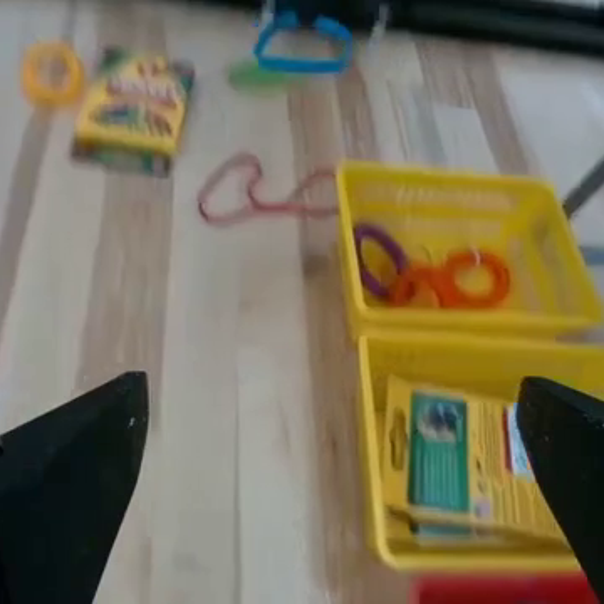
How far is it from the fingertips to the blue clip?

42.1 cm.

